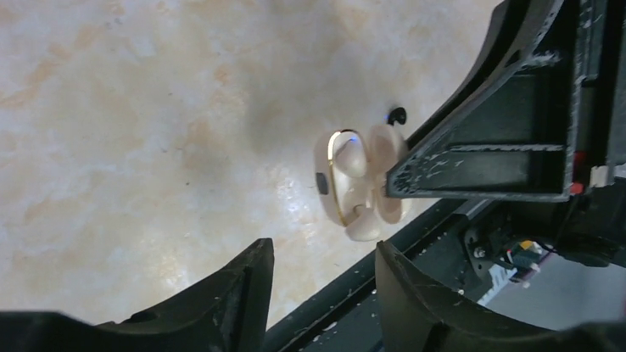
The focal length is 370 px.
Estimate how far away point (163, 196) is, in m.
0.27
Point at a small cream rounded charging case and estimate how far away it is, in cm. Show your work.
Location: (356, 157)
Endpoints: (359, 133), (366, 240)
Span in pixels = √((366 − 359)² + (240 − 133)²) = 107 px
Physical span ≈ 5.5 cm
Depth = focal length × physical span / span in pixels = 370 × 5.5 / 107 = 19.0 cm
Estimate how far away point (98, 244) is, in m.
0.26
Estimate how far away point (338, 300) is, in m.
0.37
